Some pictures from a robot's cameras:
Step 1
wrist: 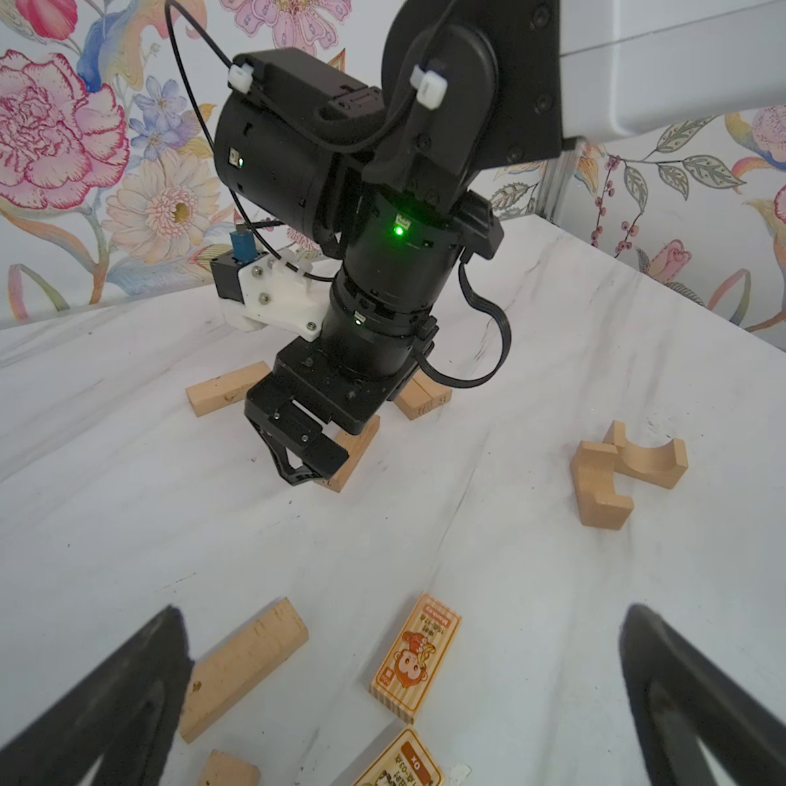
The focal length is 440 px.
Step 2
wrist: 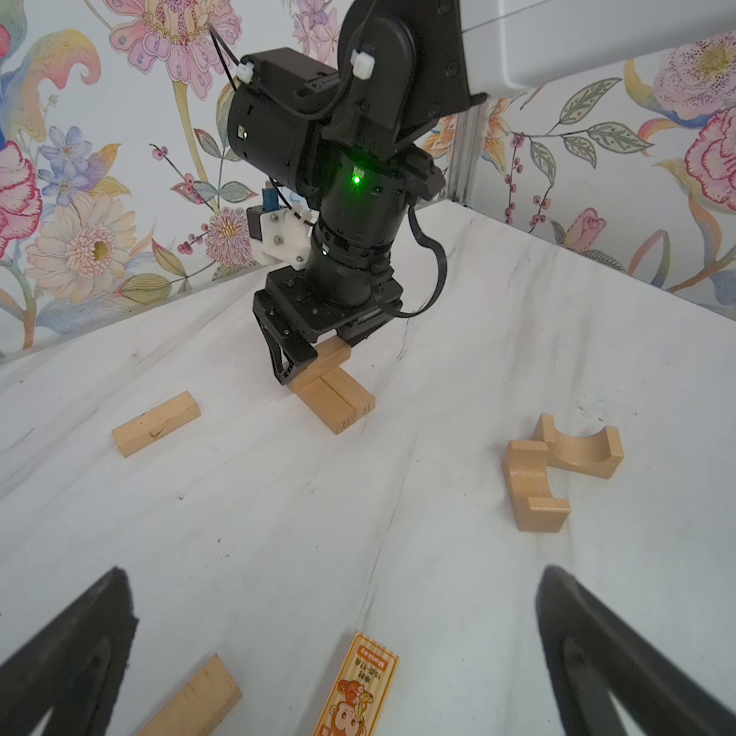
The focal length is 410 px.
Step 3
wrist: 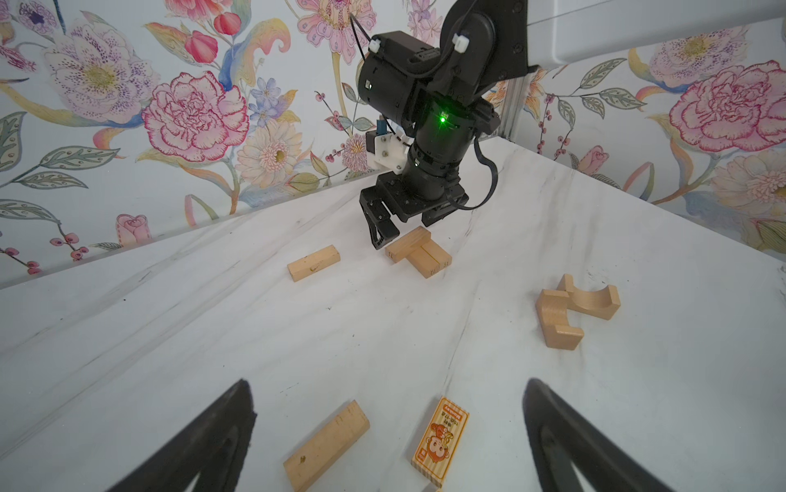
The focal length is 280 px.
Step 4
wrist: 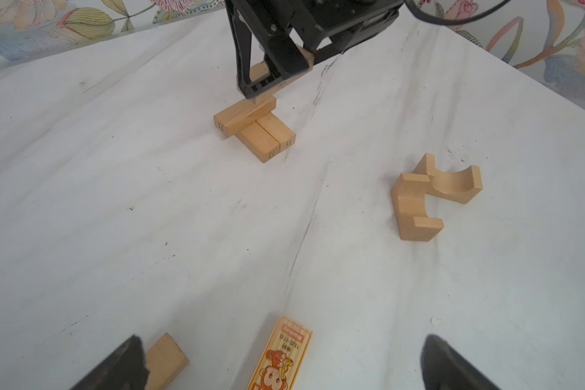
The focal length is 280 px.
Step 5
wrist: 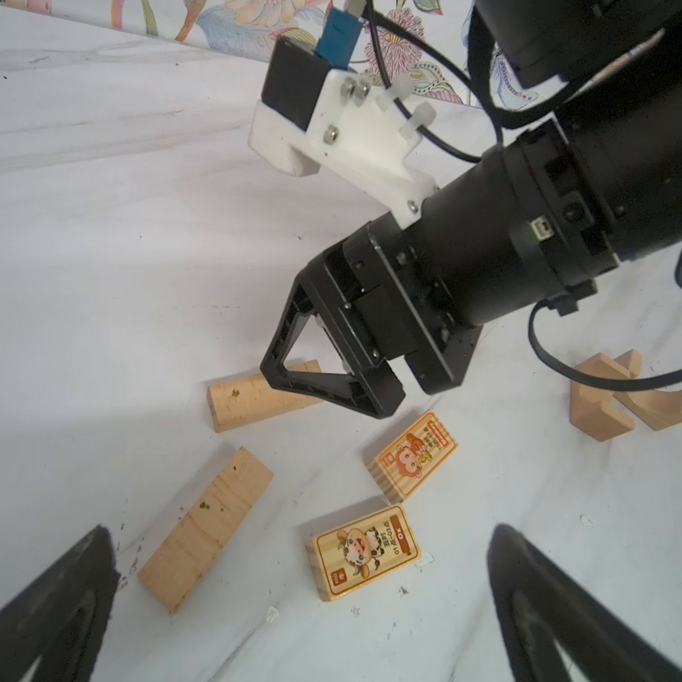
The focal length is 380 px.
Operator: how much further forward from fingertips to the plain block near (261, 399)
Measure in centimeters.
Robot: 13.4
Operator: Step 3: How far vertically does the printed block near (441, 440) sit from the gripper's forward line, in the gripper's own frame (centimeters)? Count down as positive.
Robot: 17.1
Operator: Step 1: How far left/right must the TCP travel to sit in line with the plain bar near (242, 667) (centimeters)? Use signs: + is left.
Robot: 9.0
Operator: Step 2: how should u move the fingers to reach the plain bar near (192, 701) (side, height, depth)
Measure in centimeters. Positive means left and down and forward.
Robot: (8.0, 18.1, 6.8)
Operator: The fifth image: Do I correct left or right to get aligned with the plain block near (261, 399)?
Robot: left
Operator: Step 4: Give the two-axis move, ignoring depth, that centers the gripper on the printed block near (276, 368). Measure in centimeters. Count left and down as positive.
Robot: (0.4, 11.0)
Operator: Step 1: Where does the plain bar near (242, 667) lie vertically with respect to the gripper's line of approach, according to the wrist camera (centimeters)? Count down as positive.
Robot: 15.8
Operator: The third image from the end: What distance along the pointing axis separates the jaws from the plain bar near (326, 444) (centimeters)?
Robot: 8.2
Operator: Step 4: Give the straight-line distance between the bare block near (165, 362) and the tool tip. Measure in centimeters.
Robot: 14.9
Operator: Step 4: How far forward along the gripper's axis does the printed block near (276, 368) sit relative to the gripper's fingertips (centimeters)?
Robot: 6.8
